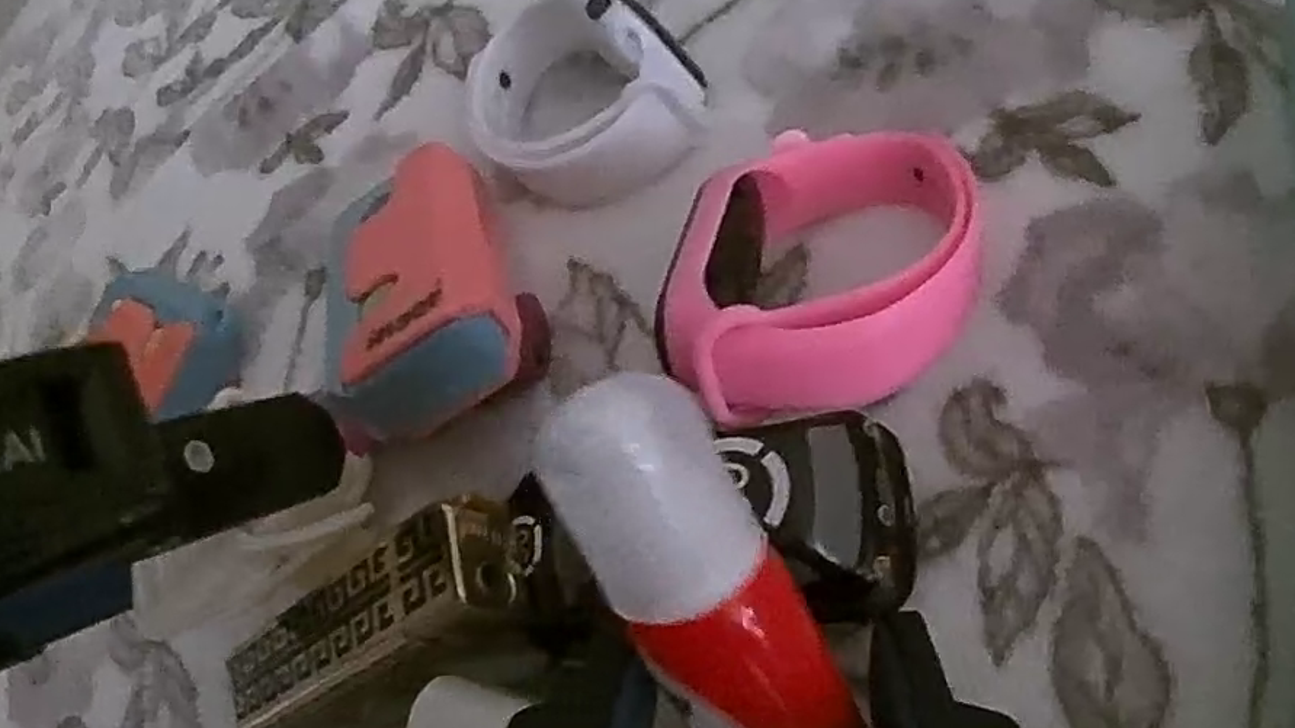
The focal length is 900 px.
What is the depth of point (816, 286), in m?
0.163
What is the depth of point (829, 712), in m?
0.104
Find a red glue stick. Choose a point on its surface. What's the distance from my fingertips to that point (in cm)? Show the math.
Where the fingertips would meet: at (758, 644), depth ≈ 12.9 cm
Red glue stick: at (628, 465), depth ≈ 8.8 cm
Forward = object depth - fingertip depth = 8.8 - 12.9 = -4.1 cm
Right of the fingertips ≈ -1.3 cm
Down from the fingertips ≈ -3.0 cm
Distance = √(forward² + right² + down²) = √((-4.1)² + (-1.3)² + (-3.0)²) = 5.2 cm
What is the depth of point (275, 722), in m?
0.151
